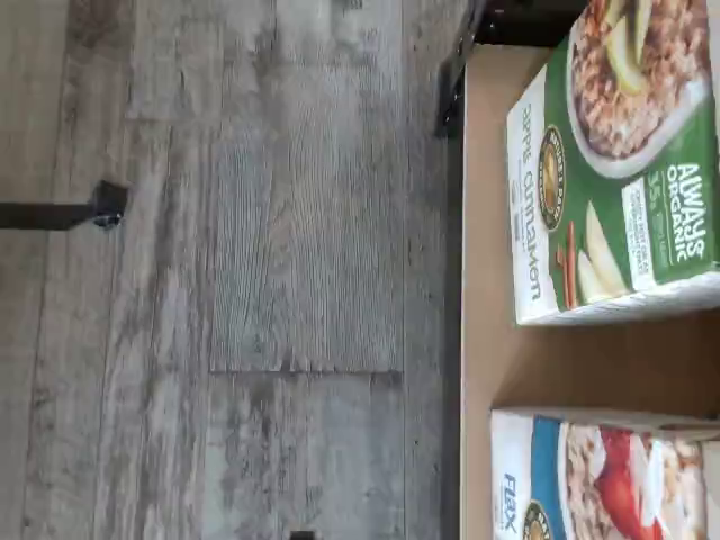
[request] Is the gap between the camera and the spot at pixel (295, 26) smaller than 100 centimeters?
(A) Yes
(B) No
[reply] (A) Yes
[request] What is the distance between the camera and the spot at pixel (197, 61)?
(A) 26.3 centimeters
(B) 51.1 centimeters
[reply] (B) 51.1 centimeters
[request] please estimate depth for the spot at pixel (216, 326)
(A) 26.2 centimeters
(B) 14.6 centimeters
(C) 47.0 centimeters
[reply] (C) 47.0 centimeters
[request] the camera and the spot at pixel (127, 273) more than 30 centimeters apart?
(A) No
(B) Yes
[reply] (B) Yes
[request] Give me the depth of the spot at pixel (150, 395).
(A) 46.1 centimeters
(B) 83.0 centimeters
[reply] (A) 46.1 centimeters
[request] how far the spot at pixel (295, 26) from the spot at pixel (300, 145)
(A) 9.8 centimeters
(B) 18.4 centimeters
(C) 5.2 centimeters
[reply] (A) 9.8 centimeters
